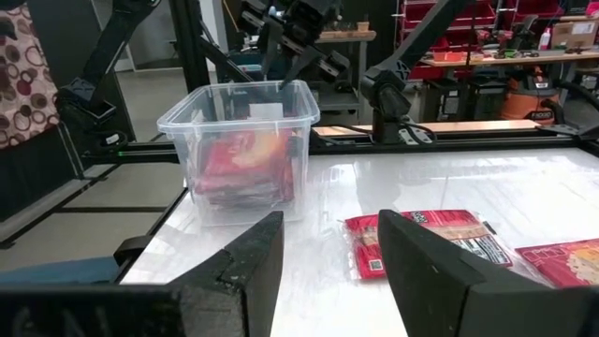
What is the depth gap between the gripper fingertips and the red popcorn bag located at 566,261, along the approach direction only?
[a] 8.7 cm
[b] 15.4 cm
b
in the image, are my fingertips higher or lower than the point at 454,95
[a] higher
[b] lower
b
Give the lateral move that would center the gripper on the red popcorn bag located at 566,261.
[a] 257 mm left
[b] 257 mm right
b
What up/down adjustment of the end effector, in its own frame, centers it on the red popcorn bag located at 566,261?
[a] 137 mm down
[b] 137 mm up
a
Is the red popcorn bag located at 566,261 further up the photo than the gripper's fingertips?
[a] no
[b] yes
a
